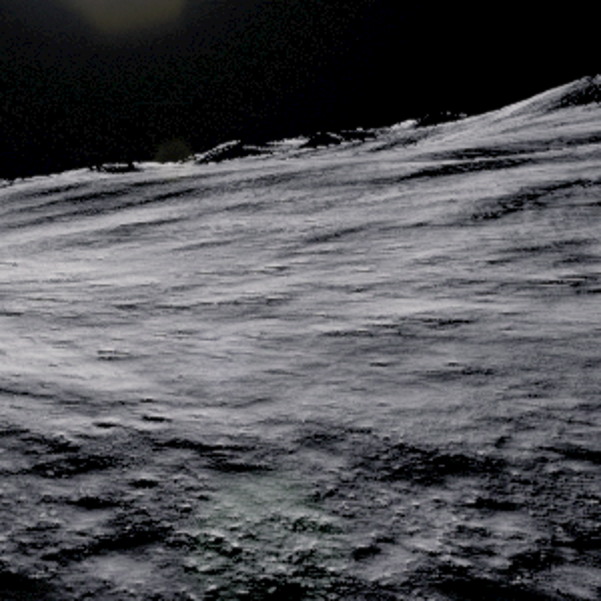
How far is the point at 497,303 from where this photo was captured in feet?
66.3

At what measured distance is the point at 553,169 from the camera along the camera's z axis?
54.4m

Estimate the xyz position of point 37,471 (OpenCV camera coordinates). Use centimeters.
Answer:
(-434, 280, 1021)

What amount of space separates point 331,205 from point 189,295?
90.8 ft

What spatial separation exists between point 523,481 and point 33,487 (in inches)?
298

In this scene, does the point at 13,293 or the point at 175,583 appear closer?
the point at 175,583

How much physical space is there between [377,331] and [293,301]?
14.2ft

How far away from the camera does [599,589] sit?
28.1 ft

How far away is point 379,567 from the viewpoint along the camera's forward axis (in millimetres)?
8609

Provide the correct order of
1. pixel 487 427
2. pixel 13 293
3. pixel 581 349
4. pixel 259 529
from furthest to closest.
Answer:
pixel 13 293 → pixel 581 349 → pixel 487 427 → pixel 259 529

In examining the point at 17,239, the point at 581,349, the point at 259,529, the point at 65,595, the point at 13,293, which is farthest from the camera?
the point at 17,239

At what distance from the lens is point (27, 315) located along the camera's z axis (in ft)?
66.4

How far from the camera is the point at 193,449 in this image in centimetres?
1138

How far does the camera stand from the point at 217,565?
8.39m

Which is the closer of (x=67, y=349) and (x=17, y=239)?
(x=67, y=349)

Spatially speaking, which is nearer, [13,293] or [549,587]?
[549,587]

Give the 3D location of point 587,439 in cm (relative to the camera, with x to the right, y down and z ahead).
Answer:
(469, 227, 1202)

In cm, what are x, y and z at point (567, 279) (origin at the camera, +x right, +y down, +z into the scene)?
(834, -79, 2231)

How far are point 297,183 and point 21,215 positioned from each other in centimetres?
3371

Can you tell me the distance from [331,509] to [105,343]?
9560 mm

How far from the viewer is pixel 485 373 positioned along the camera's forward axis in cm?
1493

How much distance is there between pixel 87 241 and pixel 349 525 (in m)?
40.2

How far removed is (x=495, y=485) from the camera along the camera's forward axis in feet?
35.0
